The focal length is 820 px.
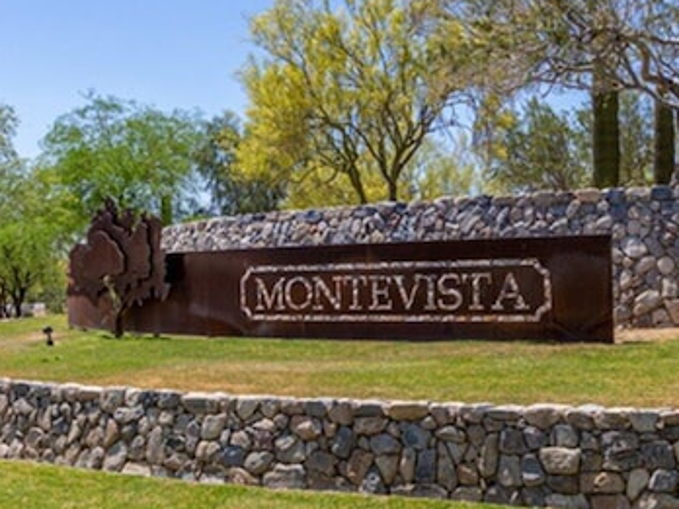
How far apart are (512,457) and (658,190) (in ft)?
21.5

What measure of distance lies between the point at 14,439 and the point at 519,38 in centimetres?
1300

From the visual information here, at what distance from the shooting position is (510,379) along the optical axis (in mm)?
7650

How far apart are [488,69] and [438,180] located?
54.1 feet

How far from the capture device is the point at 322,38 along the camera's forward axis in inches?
1046

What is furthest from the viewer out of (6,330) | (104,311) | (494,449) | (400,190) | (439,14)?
(400,190)

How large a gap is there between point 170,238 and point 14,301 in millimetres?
25103

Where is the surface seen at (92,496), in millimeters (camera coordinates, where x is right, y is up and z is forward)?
(-2123, -2079, 6882)

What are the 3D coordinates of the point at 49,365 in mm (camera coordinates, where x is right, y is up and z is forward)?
(-3715, -1425, 10267)

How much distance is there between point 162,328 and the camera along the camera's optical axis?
12979 mm

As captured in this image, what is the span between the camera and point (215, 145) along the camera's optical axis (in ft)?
137

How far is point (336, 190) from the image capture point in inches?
1195

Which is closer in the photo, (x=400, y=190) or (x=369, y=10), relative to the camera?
(x=369, y=10)

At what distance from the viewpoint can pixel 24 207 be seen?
78.7 ft

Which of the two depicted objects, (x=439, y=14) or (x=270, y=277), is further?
(x=439, y=14)

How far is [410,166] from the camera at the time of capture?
109 ft

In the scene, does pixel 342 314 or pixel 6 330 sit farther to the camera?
pixel 6 330

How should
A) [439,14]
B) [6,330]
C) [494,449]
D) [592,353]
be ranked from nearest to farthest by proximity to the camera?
[494,449] < [592,353] < [6,330] < [439,14]

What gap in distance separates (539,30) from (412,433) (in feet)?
40.0

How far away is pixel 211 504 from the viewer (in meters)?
6.57

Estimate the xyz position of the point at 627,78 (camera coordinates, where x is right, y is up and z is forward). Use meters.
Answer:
(5.61, 3.43, 16.29)

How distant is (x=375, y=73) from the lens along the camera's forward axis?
26.4 m

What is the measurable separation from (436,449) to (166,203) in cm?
3033
